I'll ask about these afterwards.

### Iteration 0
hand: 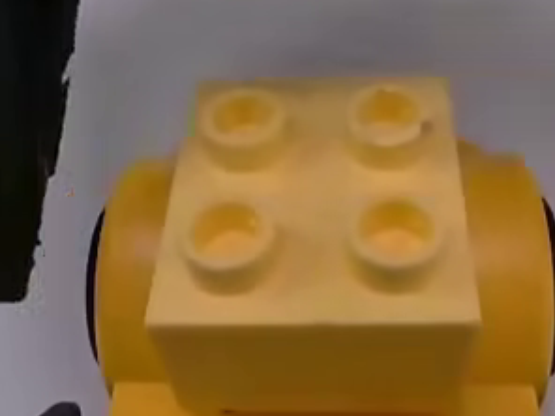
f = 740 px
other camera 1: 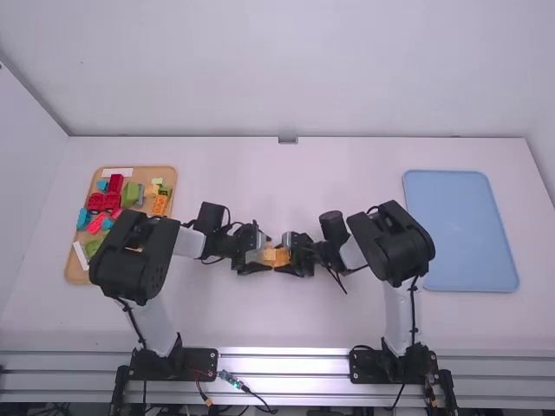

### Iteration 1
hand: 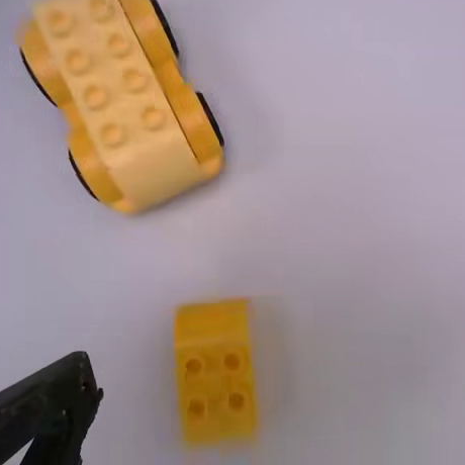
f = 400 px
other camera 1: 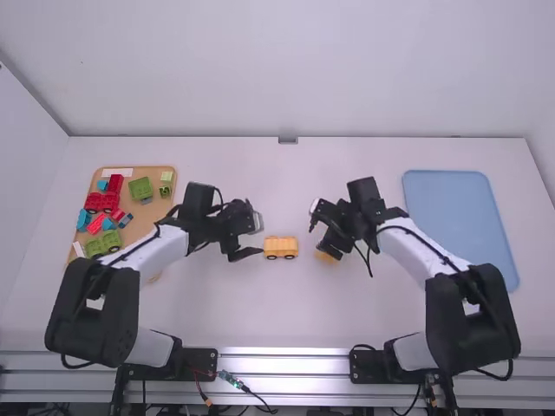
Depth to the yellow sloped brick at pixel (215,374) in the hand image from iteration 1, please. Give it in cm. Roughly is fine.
around 16 cm
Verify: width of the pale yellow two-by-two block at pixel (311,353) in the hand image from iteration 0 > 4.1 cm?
no
